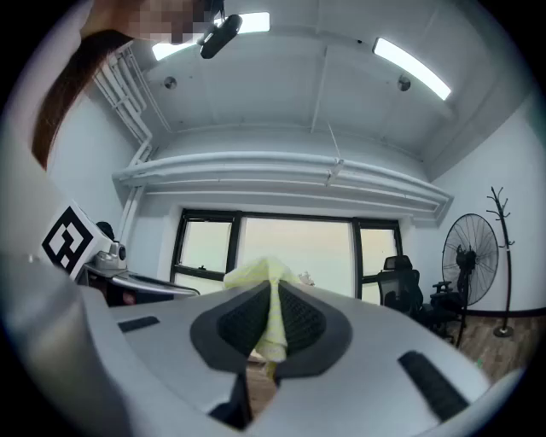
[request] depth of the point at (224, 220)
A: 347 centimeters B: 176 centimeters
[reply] B
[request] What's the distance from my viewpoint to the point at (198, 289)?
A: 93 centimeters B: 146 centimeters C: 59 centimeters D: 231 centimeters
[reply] B
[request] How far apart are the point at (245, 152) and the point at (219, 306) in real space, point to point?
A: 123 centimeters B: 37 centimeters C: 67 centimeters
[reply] A
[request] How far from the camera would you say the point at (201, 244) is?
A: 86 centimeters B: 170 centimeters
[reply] B
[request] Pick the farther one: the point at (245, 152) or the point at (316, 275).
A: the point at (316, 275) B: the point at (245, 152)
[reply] A
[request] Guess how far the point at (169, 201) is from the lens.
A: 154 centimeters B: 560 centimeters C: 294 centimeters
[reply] A
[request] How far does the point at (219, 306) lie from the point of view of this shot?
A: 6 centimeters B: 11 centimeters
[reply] A
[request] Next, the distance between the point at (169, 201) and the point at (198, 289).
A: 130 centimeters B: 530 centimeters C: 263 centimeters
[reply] A
